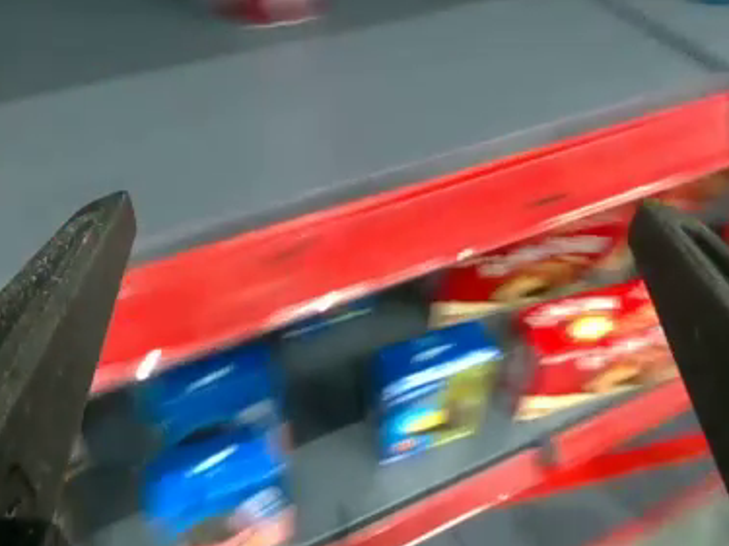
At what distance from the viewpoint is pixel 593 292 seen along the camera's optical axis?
60.0 cm

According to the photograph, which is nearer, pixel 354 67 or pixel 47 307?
pixel 47 307

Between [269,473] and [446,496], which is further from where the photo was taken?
[446,496]

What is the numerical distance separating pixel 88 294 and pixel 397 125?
0.199 meters

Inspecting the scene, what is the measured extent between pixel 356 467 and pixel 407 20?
1.299 feet

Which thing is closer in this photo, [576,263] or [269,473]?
[269,473]

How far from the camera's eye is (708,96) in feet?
1.026

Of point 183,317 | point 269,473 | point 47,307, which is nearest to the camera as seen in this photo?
point 47,307

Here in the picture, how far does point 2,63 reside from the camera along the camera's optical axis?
12.01 inches

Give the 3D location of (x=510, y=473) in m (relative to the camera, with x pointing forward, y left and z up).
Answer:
(0.619, -0.136, -0.188)

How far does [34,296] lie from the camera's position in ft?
0.306

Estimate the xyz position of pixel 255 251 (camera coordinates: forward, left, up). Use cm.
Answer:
(23.4, 4.0, 0.8)

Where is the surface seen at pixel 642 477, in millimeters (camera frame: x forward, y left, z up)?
(1011, -422, -311)

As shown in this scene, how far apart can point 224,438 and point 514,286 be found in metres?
0.357

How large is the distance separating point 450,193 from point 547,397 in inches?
15.79

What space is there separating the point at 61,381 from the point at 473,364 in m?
0.457

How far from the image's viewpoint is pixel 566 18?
354 mm

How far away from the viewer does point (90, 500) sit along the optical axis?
54.9cm

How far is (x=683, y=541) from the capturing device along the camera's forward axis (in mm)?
995

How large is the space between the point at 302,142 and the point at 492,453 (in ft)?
1.421

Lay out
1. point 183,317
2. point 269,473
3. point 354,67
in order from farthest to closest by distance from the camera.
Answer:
point 269,473 → point 354,67 → point 183,317

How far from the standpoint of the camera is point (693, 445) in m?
1.053

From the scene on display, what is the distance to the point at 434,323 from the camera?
0.696 m
